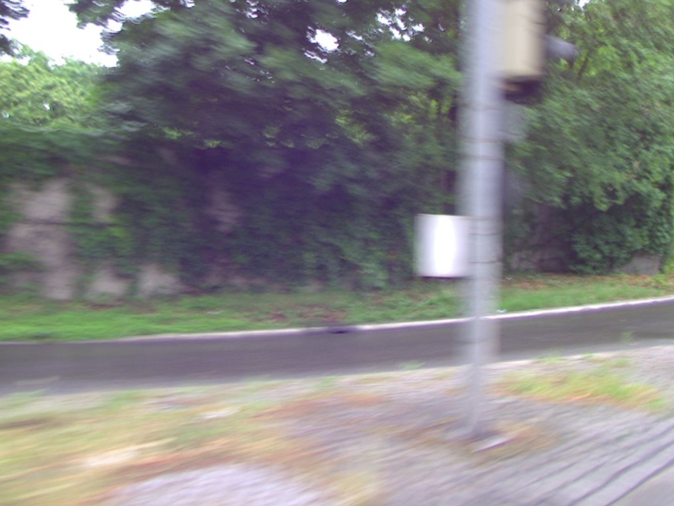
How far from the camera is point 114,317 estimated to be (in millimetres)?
10338

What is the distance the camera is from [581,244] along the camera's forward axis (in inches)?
730

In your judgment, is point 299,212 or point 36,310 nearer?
point 36,310

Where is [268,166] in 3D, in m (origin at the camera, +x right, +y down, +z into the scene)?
(-1.40, -1.68, 13.10)

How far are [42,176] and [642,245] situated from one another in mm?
15603

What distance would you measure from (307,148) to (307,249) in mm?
1906

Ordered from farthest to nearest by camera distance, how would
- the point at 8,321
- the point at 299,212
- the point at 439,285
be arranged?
the point at 439,285 → the point at 299,212 → the point at 8,321

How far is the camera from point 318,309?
11861 mm

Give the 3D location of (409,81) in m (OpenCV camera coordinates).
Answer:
(1.09, -2.54, 10.22)

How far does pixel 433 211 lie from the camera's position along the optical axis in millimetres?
4563

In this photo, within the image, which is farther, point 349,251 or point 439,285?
point 439,285

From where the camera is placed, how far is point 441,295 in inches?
524

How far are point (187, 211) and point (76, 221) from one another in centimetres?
212

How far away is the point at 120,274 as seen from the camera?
11.7m

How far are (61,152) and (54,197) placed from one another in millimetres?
889

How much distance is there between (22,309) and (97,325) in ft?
5.54

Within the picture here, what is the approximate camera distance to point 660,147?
17915mm

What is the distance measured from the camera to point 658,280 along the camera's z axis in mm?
17275

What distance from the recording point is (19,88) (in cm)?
4743

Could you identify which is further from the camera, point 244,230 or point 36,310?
point 244,230

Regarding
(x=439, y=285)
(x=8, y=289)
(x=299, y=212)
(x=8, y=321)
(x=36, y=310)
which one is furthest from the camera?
(x=439, y=285)

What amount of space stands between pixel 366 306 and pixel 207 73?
507 cm

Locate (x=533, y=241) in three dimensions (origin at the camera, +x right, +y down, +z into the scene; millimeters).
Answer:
(5640, -361, 20140)
